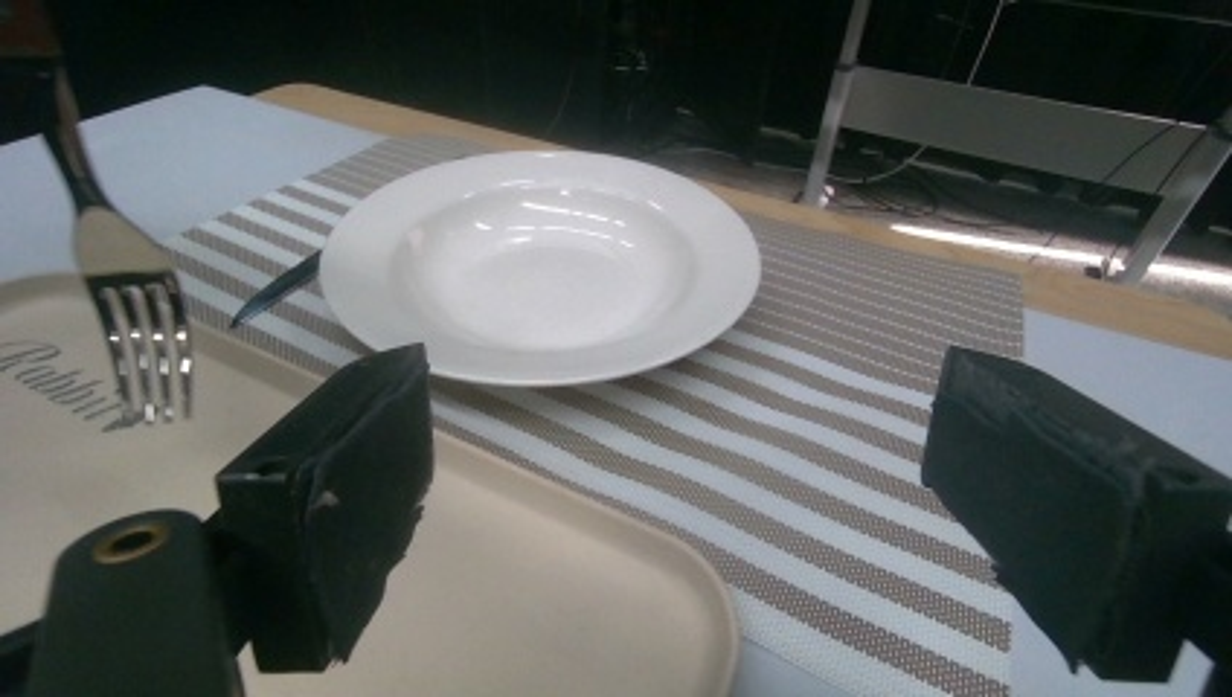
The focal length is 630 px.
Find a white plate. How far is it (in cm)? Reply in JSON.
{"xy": [562, 265], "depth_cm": 34.9}
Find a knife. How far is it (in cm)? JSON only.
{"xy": [300, 271], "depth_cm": 34.4}
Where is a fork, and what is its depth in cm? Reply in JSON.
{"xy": [129, 280], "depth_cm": 18.4}
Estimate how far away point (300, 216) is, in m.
0.393
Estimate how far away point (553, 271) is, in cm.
34.4
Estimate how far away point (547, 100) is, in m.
1.523
